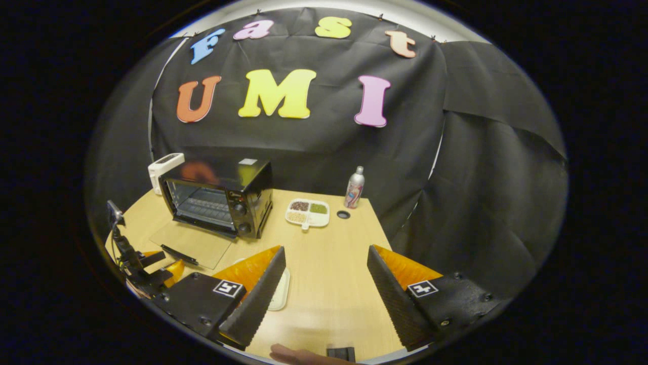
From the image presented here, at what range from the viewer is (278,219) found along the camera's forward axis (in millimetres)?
576

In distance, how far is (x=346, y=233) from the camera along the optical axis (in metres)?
0.55

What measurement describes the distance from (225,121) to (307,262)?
0.80 meters

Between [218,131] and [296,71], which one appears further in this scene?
[218,131]

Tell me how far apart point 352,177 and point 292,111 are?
43.7 cm

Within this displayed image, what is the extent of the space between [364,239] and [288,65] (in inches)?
35.73

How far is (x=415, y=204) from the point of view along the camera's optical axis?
3.060ft

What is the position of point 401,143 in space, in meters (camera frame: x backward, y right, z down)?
(-0.758, 0.401, -0.250)

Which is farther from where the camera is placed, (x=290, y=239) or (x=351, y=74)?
(x=351, y=74)

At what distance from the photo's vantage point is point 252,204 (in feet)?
1.33

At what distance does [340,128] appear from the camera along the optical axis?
715mm

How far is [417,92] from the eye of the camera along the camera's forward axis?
24.34 inches

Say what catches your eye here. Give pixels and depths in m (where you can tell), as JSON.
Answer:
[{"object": "small bottle", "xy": [354, 187], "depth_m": 0.658}, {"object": "plate", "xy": [281, 291], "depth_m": 0.299}, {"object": "oven", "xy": [223, 195]}]

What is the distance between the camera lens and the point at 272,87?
60.1 centimetres

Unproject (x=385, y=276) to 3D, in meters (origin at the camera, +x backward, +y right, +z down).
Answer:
(-0.093, 0.043, 0.072)

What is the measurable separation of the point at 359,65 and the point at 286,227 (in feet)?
2.87

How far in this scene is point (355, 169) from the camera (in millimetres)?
814

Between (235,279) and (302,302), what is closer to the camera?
(235,279)
